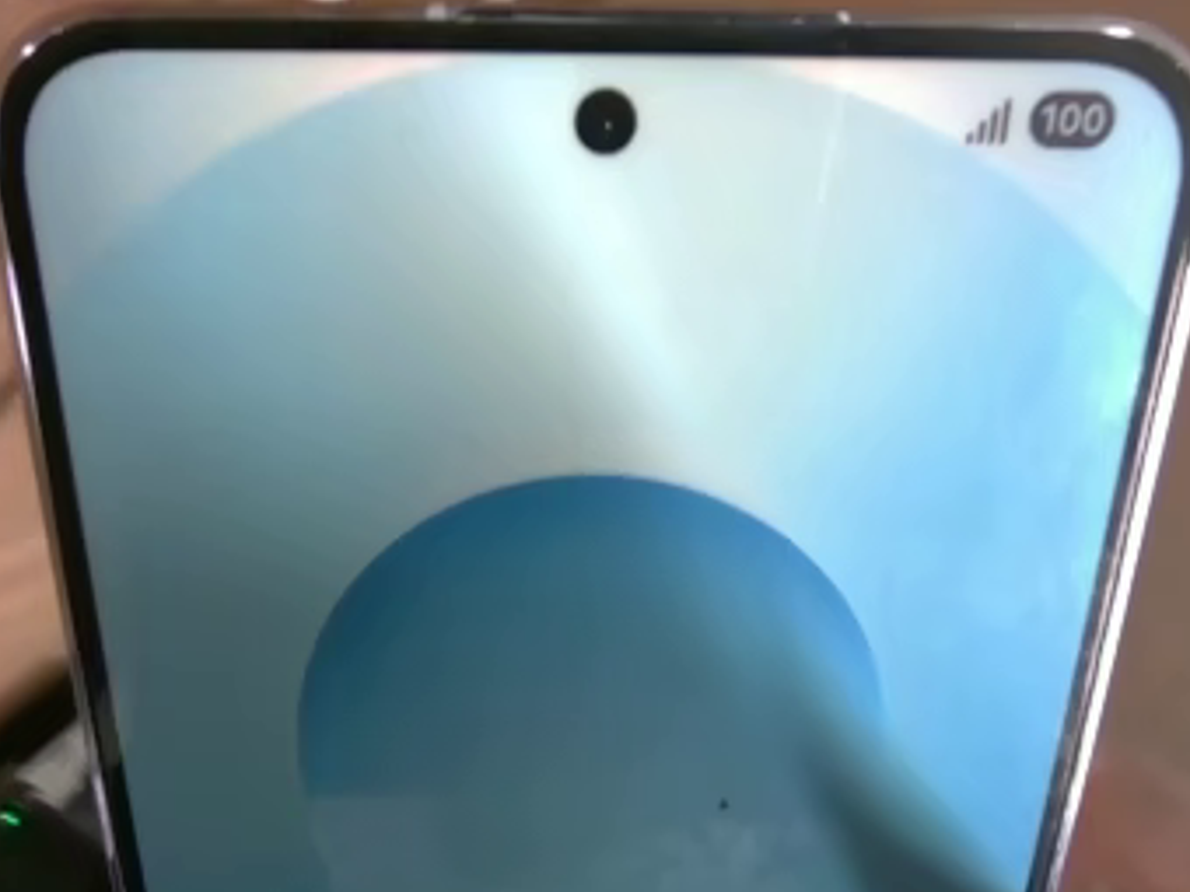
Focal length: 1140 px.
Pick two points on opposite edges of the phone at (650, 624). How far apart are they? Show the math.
Physical span ≈ 7.0 cm
Endpoints: (71, 624), (1114, 624)
Span in the image = 1114 - 71 = 1043 px
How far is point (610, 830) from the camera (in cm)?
8.2
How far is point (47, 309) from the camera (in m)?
0.068
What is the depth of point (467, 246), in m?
0.067
